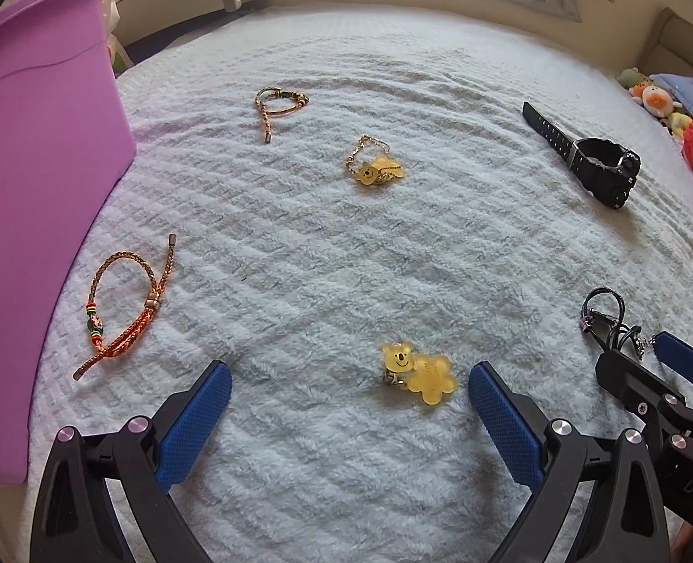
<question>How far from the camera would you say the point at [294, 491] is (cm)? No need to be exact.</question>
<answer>Approx. 9 centimetres.</answer>
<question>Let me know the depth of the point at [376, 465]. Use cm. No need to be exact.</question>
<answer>Approx. 9 centimetres.</answer>
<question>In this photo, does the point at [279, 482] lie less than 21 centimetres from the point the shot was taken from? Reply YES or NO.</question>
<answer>YES.</answer>
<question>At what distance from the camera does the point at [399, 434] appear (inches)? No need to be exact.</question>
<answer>Approx. 4 inches.</answer>
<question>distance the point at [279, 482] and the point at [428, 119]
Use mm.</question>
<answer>Approx. 254 millimetres.</answer>
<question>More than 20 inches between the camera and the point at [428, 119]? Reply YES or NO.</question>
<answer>NO.</answer>
